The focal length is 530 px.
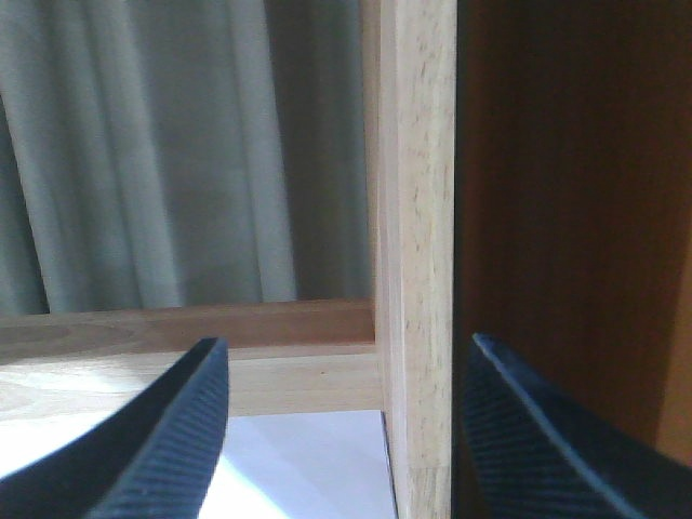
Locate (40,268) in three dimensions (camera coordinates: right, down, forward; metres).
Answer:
(-0.333, 0.030, 0.588)

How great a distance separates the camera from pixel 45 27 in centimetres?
52.5

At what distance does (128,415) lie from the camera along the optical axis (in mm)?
83

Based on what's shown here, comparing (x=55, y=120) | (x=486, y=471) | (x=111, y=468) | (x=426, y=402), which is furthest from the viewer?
(x=55, y=120)

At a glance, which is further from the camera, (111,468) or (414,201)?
(414,201)

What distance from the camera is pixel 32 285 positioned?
597 mm

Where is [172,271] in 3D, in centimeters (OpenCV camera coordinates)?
(-19.3, 3.4, 59.7)

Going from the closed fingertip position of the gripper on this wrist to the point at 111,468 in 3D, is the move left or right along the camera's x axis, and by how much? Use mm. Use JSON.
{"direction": "left", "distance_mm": 30}

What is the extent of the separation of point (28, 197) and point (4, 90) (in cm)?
10.8

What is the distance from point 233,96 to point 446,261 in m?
0.460

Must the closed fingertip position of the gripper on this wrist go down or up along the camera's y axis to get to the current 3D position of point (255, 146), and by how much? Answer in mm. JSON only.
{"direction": "up", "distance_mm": 129}

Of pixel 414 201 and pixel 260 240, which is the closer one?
pixel 414 201

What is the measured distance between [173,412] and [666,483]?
69mm

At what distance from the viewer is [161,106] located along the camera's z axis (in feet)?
1.800

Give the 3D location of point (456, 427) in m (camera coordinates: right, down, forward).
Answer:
(0.034, 0.058, 0.166)

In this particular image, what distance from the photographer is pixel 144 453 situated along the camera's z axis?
73 millimetres

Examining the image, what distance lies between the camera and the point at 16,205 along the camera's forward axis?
559 mm

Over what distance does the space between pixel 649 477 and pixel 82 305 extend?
649mm

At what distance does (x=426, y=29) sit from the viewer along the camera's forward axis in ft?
0.399

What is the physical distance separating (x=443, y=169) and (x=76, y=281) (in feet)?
1.865

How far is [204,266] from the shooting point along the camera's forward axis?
0.601 metres

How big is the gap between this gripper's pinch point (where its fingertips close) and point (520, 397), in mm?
42

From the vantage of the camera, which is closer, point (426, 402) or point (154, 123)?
point (426, 402)

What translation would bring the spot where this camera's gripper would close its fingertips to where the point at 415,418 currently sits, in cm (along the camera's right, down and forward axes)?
(2.1, 2.3, 3.8)

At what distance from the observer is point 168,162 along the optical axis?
56.2 centimetres

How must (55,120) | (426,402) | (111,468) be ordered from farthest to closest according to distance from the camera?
(55,120) → (426,402) → (111,468)

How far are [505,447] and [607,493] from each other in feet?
0.112
